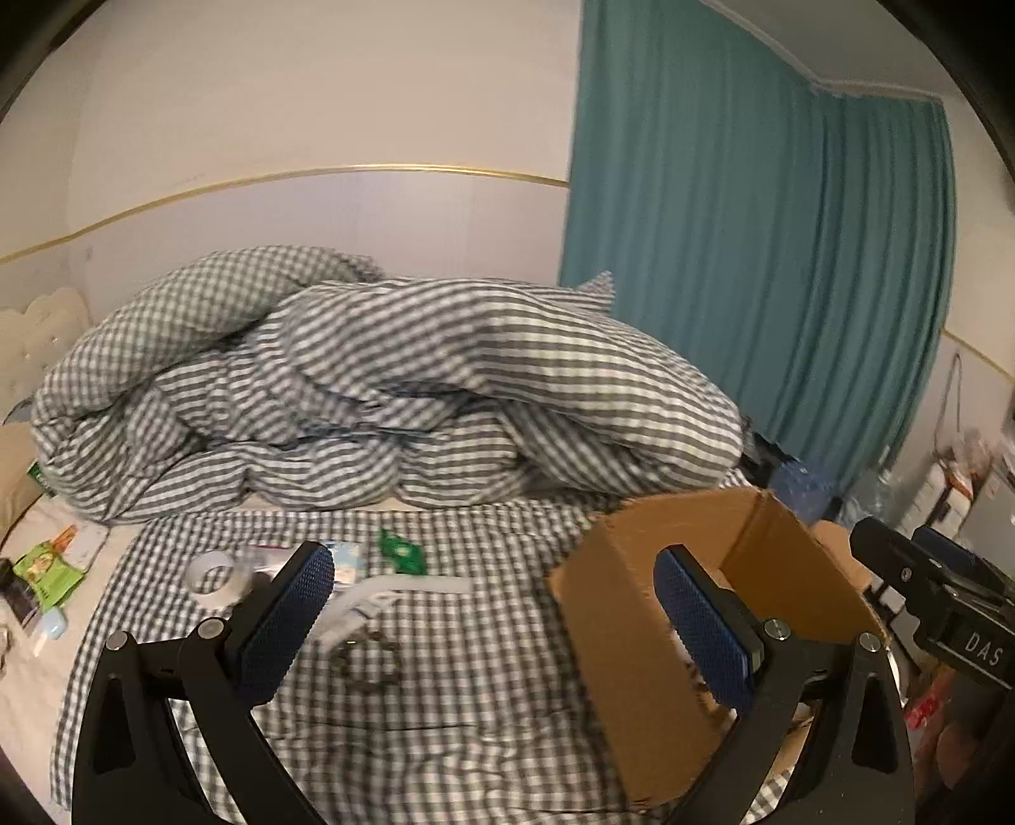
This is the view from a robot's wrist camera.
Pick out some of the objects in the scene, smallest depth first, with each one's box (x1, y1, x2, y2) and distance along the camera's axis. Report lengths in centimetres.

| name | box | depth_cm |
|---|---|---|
| brown cardboard box | [550, 488, 884, 809] | 20.3 |
| white plastic strip | [309, 574, 473, 645] | 38.7 |
| white tape roll | [184, 551, 253, 611] | 39.1 |
| green snack bag | [378, 528, 427, 576] | 45.7 |
| checkered quilt | [32, 247, 742, 523] | 46.1 |

